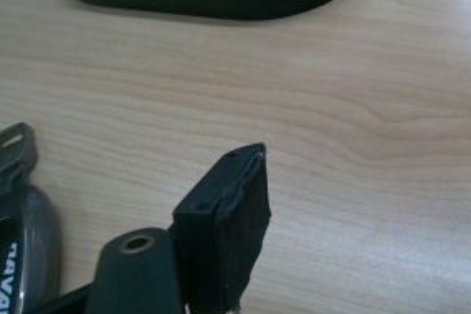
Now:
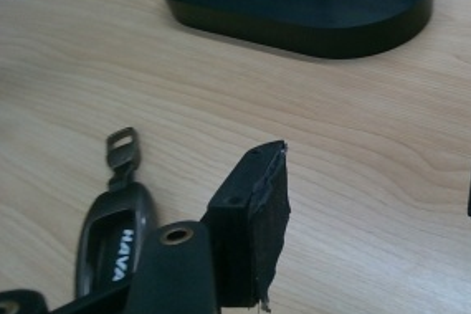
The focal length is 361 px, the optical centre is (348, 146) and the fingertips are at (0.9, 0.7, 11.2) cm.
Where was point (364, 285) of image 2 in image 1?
[315, 262]
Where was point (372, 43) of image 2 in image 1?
out of view
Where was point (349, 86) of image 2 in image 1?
[282, 47]
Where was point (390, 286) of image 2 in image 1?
[346, 260]
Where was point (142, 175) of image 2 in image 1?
[38, 176]
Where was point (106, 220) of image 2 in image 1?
out of view
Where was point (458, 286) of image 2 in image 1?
[424, 247]
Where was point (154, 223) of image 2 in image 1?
[54, 231]
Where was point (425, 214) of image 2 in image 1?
[379, 172]
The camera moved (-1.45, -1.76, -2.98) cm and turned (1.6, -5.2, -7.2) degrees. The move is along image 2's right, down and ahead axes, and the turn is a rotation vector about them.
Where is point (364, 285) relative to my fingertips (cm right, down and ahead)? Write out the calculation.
In image 1: (315, 262)
Lens distortion: small
Without the rotation = (315, 262) rotated by (-1.6, 5.2, 7.2) degrees = (333, 269)
Parallax in x = 333 − 364 = -31 px
Pixels from centre = 333 − 348 = -15 px
Depth = (focal length × move right − pixels from centre × move ahead) ÷ parallax = (361 × (-1.45) − (-15) × (-2.98)) ÷ (-31) = (-523.45 − 44.7) ÷ (-31) = -568.15 ÷ (-31) = 18.3 cm
Right of the camera = (x − centre x) × depth ÷ focal length = (364 − 348) × 18.3 ÷ 361 = 0.8 cm
Down from the camera = (y − centre y) × depth ÷ focal length = (285 − 146) × 18.3 ÷ 361 = 7.0 cm
Offset = (right, down, depth) − fingertips = (0.8, 7.0, 18.3) − (0.9, 0.7, 11.2) = (-0.1, 6.3, 7.1) cm
Between the fingers? no
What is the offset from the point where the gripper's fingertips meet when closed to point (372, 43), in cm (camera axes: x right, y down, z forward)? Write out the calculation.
In image 1: out of view, so can't triangulate
Depth ≈ 28.6 cm
Right of the camera = (x − centre x) × depth ÷ focal length = (372 − 348) × 28.6 ÷ 361 = 1.9 cm
Down from the camera = (y − centre y) × depth ÷ focal length = (43 − 146) × 28.6 ÷ 361 = -8.2 cm
Offset = (right, down, depth) − fingertips = (1.9, -8.2, 28.6) − (0.9, 0.7, 11.2) = (1.0, -8.9, 17.4) cm
Between the fingers? no
